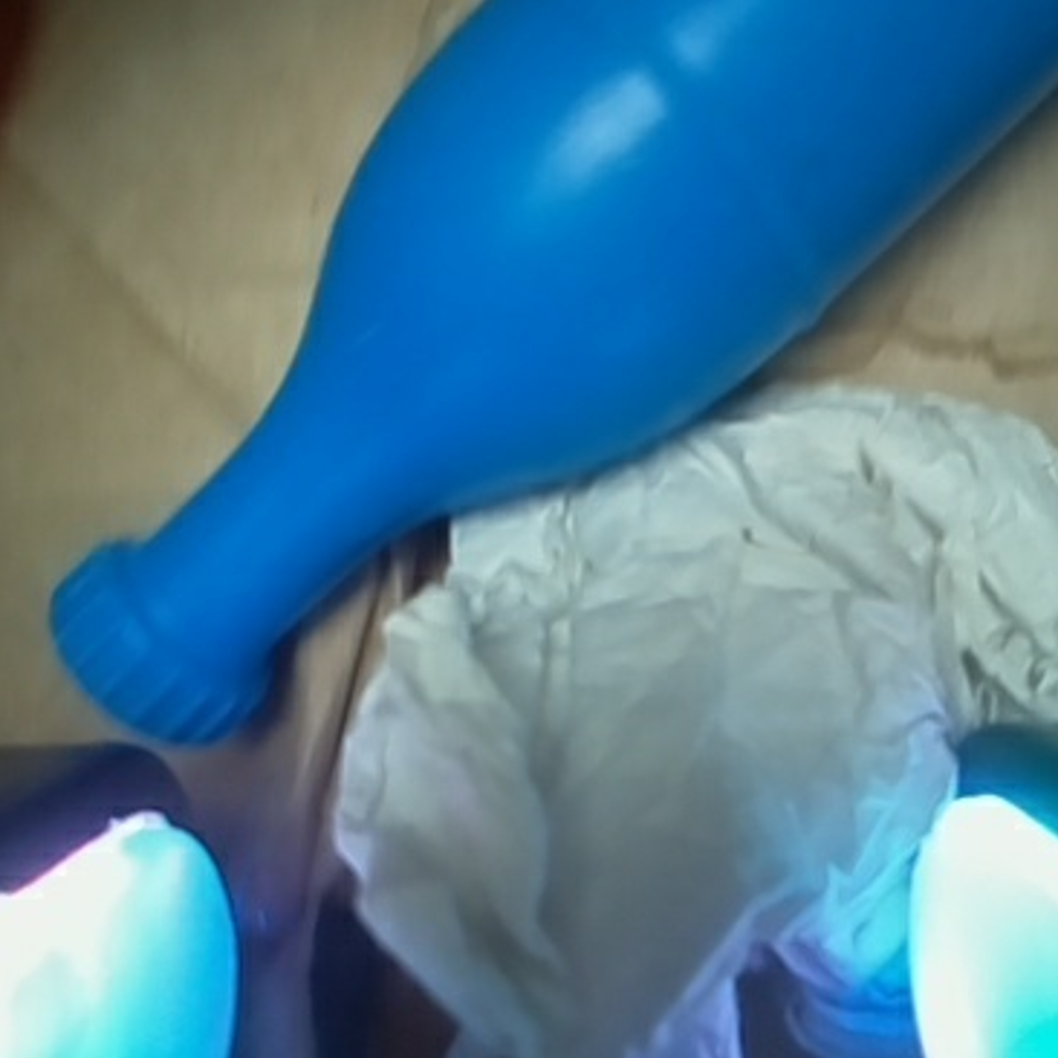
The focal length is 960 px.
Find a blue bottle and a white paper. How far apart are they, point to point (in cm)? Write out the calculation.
Blue bottle: at (712, 96), depth ≈ 6.0 cm
White paper: at (822, 544), depth ≈ 7.9 cm
Offset in the image plane ≈ 3.2 cm
Depth offset = 7.9 - 6.0 = 1.9 cm
Straight-line distance = √(offset in the image plane² + depth offset²) = √(3.2² + 1.9²) = 3.7 cm
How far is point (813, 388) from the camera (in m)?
0.09
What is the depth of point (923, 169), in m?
0.07
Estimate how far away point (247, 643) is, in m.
0.07
